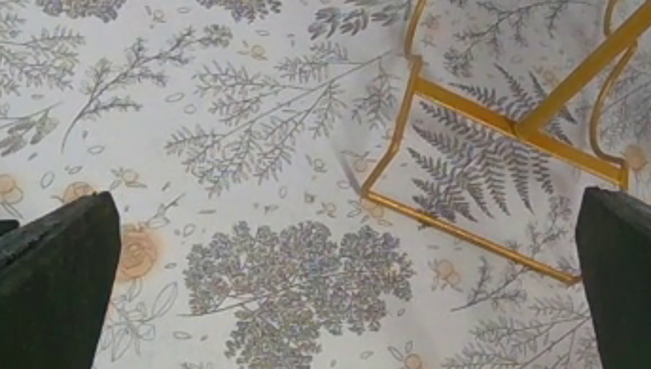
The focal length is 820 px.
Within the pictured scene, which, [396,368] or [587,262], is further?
[396,368]

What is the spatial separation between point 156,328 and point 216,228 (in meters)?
0.064

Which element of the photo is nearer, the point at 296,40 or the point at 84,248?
the point at 84,248

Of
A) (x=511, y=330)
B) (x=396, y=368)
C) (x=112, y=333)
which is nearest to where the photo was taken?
(x=112, y=333)

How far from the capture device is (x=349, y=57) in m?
0.530

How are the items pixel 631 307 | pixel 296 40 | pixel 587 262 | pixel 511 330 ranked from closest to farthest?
pixel 631 307 → pixel 587 262 → pixel 511 330 → pixel 296 40

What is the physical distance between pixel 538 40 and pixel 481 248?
179 mm

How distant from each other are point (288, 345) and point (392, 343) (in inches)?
2.35

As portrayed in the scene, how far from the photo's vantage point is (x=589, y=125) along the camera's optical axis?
22.42 inches

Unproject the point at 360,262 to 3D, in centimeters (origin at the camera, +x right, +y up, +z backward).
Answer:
(2.1, -4.4, -47.6)

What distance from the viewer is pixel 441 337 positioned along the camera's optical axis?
0.473 m

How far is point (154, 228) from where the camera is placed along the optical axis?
447 millimetres

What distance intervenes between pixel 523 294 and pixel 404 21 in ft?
0.656

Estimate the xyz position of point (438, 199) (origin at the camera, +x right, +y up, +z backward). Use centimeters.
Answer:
(7.0, -0.9, -50.8)

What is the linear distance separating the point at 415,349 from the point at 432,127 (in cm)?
14.5

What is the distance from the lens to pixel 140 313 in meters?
0.428

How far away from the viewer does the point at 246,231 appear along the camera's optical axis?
462 millimetres

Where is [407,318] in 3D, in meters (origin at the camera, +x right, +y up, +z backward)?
(0.047, -0.075, -0.471)

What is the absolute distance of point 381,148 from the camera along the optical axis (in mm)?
511

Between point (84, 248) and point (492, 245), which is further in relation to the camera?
point (492, 245)

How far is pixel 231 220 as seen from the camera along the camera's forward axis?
462 mm

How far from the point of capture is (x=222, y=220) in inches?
18.12

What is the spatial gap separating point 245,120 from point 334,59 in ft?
0.256
